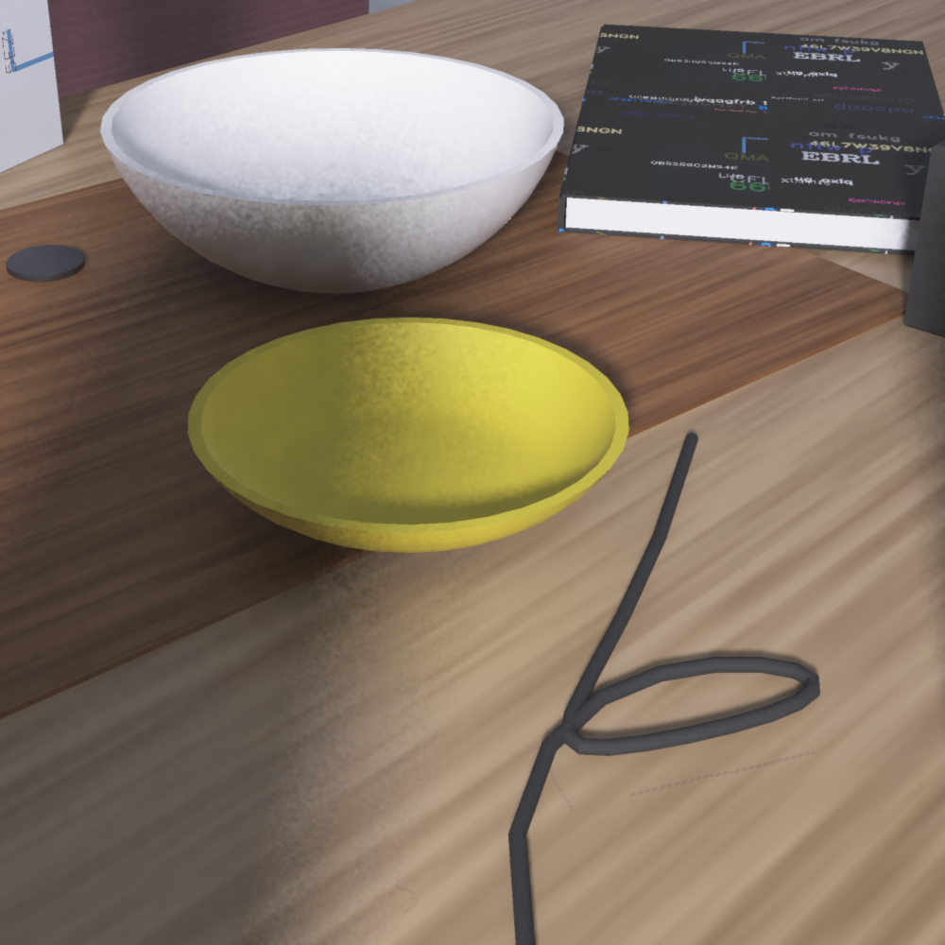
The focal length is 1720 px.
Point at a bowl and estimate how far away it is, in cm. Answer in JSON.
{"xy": [331, 154], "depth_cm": 55.9}
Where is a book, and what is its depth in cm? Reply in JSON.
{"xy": [753, 140], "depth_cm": 58.0}
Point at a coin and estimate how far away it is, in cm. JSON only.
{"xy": [45, 263], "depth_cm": 51.1}
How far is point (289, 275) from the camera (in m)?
0.477
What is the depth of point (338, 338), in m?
0.435
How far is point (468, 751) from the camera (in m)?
0.329
